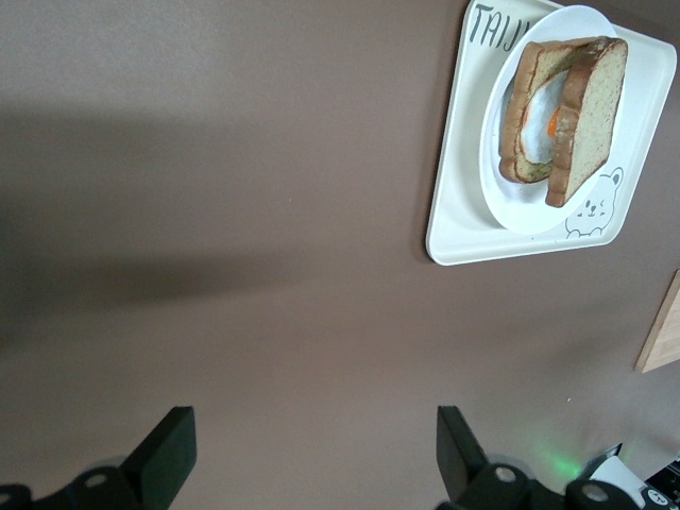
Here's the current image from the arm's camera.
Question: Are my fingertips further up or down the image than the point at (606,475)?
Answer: up

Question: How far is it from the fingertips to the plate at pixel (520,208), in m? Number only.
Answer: 0.383

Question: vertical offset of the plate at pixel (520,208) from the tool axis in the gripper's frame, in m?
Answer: 0.093 up

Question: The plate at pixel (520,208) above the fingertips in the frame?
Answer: yes

